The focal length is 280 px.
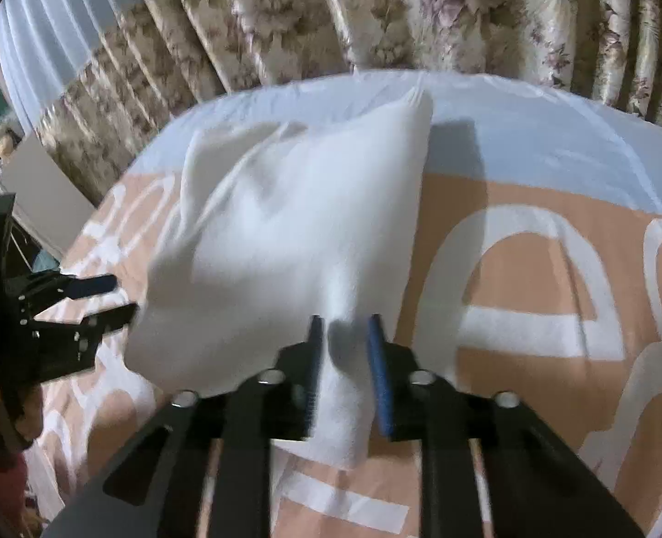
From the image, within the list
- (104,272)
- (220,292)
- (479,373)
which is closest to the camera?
(479,373)

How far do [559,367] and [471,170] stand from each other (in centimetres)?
17.3

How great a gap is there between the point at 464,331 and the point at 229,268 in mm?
139

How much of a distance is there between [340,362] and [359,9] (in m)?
0.64

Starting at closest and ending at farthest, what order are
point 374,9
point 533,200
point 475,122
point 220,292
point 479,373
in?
point 479,373, point 220,292, point 533,200, point 475,122, point 374,9

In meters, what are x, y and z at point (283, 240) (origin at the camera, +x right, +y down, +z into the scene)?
(-0.026, -0.015, 0.152)

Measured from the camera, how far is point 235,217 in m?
0.18

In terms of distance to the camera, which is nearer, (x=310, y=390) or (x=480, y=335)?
(x=310, y=390)

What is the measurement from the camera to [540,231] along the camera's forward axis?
166mm

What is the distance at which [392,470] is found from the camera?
115mm

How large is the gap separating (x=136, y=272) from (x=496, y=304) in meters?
0.34

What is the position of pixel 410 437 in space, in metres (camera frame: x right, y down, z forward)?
(0.021, 0.046, 0.065)

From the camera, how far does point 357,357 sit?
0.383 ft

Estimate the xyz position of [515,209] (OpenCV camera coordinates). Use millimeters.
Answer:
(142, -44, 183)

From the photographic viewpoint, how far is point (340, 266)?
0.448 ft

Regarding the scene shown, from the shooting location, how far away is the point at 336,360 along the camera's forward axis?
11.6 centimetres

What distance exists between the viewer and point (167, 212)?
12.09 inches

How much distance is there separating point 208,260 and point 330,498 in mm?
155

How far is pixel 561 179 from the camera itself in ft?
0.59

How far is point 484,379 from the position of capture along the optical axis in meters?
0.13

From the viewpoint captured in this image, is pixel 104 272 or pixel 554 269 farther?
pixel 104 272

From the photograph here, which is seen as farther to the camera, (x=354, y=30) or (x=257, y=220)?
(x=354, y=30)

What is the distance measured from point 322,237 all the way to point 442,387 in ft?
0.32
